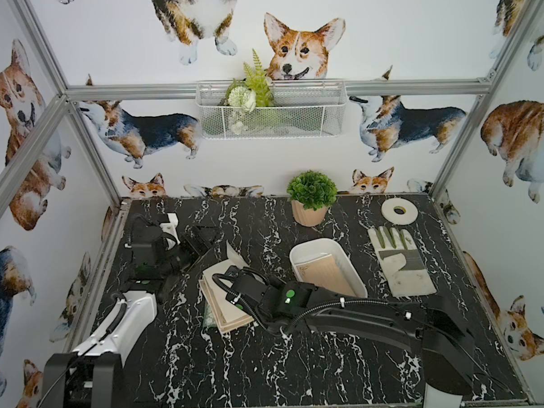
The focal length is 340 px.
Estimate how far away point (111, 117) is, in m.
1.012
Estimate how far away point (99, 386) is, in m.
0.428
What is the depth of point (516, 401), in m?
0.812
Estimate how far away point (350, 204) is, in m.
1.232
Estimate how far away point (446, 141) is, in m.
1.112
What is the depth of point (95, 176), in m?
1.137
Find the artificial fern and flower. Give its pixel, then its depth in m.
(254, 91), 0.829 m
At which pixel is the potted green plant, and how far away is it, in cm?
(312, 193), 101.3 cm
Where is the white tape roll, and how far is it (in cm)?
(411, 213), 118.6 cm
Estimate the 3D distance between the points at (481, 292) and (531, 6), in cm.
76.5
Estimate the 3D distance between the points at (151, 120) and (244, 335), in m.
0.698
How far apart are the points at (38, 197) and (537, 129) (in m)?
1.241
